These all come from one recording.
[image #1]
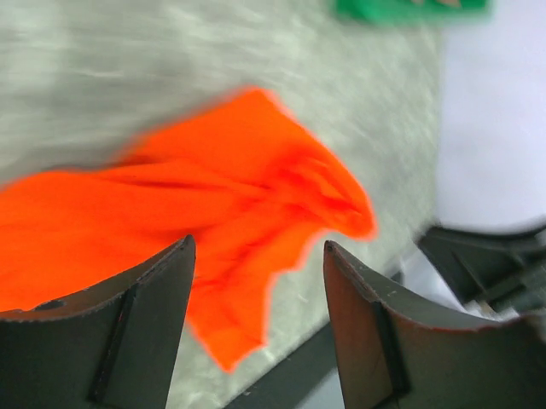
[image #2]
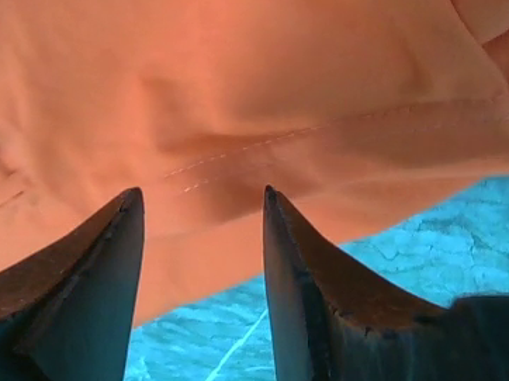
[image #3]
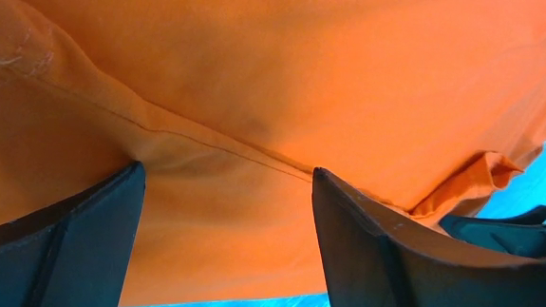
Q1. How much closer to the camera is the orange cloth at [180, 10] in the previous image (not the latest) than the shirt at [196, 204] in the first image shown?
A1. 152 millimeters

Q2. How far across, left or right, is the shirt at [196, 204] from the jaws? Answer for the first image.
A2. left by 68 millimeters

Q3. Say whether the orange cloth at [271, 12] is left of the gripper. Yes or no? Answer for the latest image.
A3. no

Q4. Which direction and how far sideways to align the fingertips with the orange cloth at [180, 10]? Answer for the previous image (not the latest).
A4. left by 7 millimeters

